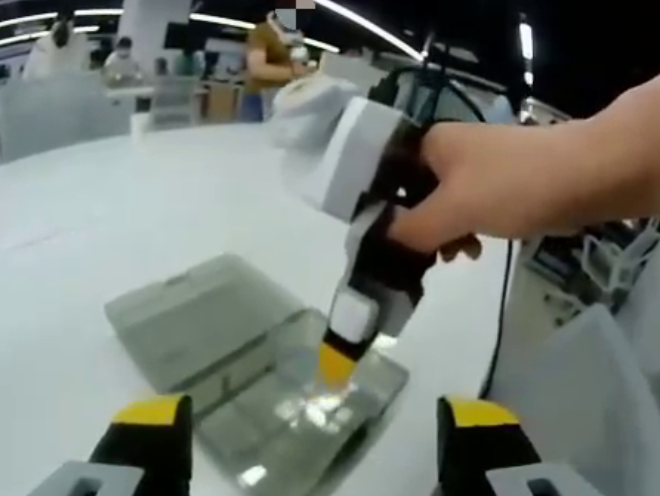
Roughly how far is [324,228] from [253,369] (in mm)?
330

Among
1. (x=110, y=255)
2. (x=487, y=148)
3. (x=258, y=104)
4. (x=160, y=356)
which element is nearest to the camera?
(x=487, y=148)

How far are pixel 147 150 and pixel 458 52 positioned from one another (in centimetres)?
473.0

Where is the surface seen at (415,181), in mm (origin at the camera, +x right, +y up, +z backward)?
(48, 37, -169)

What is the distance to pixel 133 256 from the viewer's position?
0.36 m

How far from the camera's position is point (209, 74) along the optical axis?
137.51 inches

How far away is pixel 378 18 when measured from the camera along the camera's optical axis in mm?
3704

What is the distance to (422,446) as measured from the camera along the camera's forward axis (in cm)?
23.3

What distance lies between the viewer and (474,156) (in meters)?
0.13

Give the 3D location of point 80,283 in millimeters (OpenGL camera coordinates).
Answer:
(-302, -39, -292)

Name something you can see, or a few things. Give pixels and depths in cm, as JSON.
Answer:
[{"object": "box", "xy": [280, 409], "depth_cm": 24.1}]

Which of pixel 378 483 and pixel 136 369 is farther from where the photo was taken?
pixel 136 369

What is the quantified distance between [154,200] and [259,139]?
0.64 meters

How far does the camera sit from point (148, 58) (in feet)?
9.49

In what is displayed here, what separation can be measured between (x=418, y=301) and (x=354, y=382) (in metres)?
0.14

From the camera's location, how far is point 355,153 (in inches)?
5.69

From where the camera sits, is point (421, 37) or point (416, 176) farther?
point (421, 37)

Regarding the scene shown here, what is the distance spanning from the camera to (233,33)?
11.302ft
